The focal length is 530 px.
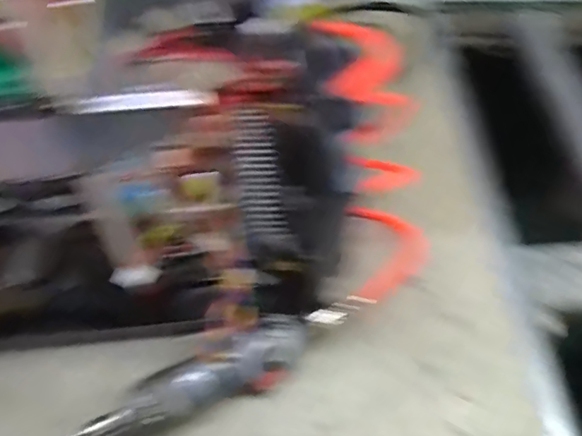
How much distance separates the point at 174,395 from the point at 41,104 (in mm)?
228

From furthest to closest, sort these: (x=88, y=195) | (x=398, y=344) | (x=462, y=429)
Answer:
(x=398, y=344)
(x=462, y=429)
(x=88, y=195)

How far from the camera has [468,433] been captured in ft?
1.338

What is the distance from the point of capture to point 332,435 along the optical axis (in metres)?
0.412

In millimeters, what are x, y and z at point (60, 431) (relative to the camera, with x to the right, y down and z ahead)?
(-184, 170, 405)

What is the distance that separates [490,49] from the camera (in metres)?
0.758

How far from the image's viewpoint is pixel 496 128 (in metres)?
0.758

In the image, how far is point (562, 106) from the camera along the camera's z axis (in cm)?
69.3

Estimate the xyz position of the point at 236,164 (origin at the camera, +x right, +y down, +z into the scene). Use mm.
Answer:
(-41, -40, 395)

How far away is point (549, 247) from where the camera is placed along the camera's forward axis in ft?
2.429

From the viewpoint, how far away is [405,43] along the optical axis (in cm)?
60.0

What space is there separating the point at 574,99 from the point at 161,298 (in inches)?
22.60

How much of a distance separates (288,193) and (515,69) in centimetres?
47.6

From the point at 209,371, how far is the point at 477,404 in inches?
8.48

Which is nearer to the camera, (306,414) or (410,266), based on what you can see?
(306,414)

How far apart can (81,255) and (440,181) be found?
14.49 inches

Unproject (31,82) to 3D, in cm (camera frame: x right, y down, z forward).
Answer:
(-13.4, -7.0, 26.9)

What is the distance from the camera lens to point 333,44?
1.558ft

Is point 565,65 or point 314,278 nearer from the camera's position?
point 314,278

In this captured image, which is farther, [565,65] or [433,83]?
[565,65]

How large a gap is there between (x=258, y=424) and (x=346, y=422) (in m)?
0.071

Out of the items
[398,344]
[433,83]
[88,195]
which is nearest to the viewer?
[88,195]

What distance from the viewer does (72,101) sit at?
0.292 meters
